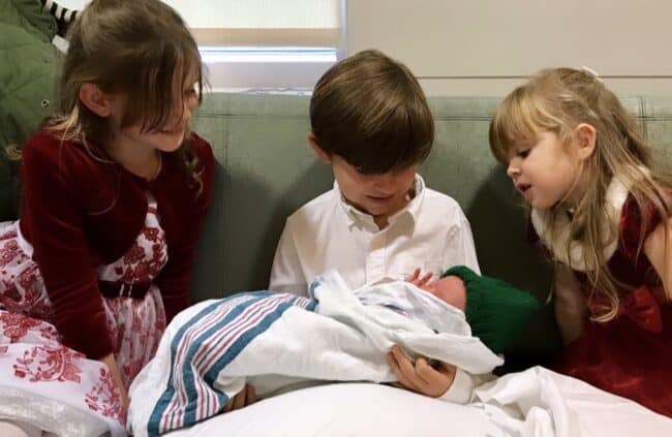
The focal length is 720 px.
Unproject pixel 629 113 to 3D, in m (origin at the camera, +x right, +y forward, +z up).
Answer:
(0.54, 1.33, 0.19)

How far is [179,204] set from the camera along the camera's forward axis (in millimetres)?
1259

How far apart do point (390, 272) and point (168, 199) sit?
40cm

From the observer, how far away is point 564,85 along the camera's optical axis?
1.21 meters

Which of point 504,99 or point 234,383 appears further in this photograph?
point 504,99

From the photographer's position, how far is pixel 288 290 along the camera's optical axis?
4.25 feet

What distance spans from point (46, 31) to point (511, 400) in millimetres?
1106

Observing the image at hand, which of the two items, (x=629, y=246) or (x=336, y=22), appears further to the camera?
(x=336, y=22)

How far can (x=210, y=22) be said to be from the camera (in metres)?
1.76

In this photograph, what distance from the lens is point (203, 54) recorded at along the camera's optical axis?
183cm

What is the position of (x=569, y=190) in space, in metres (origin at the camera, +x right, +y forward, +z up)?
(0.38, 1.18, 0.05)

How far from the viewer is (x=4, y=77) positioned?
49.5 inches

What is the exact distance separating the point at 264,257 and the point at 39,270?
398 millimetres

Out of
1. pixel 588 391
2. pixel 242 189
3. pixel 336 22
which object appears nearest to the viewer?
pixel 588 391

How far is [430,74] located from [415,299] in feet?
2.15

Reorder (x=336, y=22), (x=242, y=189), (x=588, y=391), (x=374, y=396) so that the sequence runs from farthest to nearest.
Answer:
(x=336, y=22)
(x=242, y=189)
(x=588, y=391)
(x=374, y=396)

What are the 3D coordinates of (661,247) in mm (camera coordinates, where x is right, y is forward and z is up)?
(497, 1101, -44)

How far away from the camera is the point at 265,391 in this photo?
106 cm

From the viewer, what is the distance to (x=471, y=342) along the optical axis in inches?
41.9

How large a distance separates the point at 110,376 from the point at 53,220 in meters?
0.26

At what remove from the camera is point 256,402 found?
41.0 inches

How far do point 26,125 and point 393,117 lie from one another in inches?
25.4

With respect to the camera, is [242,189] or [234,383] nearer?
[234,383]
